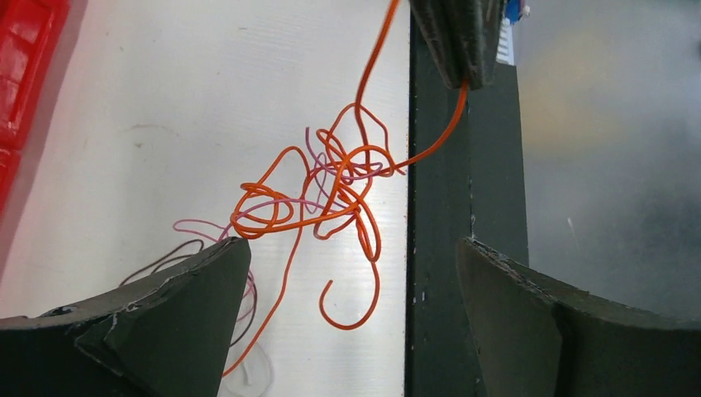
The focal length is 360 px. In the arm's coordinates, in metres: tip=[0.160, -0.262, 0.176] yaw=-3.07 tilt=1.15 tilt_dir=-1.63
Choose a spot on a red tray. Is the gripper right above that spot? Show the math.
Red tray: at (32, 18)
Spot straight below the gripper: (299, 269)
Offset right in the picture ~ -0.197 m
Offset up in the picture ~ 0.162 m
Picture right, in the arm's axes = (cos(yaw), sin(yaw)) = (cos(-3.07), sin(-3.07)) = (-0.997, -0.072)
Picture up, in the arm's axes = (-sin(yaw), cos(yaw)) = (0.072, -0.997)
Move = offset right * picture right + offset up * picture up = -0.197 * (-0.997, -0.072) + 0.162 * (0.072, -0.997) = (0.208, -0.147) m
New position = tip + move = (0.160, -0.262) + (0.208, -0.147) = (0.368, -0.409) m
Distance to move = sqrt(0.208**2 + (-0.147)**2) = 0.255 m
Lined up (within 0.02 m)? 0.255 >= 0.02, so no
